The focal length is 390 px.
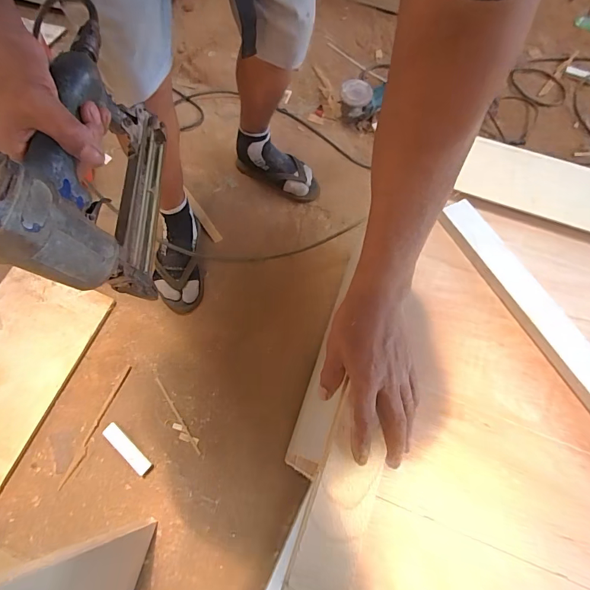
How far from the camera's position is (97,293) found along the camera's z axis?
786 mm

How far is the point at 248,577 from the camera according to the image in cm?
66.3

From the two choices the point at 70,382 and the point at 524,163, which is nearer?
the point at 524,163

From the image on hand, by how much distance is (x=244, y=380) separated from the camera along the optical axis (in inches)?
31.32

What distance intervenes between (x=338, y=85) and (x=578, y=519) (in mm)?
1123

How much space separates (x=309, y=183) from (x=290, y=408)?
1.723ft

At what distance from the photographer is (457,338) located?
45.9 centimetres

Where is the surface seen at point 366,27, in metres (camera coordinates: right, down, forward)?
(0.227, -0.871, 1.224)

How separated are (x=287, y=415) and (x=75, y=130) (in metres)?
0.646

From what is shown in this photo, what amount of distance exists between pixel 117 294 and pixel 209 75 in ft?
2.506

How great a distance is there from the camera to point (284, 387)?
79.9 cm

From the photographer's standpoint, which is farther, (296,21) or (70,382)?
(70,382)

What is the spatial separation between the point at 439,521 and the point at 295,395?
42.0cm

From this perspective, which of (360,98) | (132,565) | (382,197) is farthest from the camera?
(360,98)

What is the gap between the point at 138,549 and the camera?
2.125 feet

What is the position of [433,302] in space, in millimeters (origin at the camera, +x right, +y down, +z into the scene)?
(155, 6, 467)

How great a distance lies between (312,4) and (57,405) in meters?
0.807

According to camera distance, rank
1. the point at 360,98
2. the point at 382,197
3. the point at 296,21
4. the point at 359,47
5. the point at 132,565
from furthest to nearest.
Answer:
the point at 359,47
the point at 360,98
the point at 132,565
the point at 296,21
the point at 382,197

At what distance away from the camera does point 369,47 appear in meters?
1.214

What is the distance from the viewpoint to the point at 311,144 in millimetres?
1071

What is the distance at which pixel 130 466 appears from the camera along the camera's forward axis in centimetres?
69.8

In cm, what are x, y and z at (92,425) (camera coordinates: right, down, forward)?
(-38.6, 24.5, 70.7)
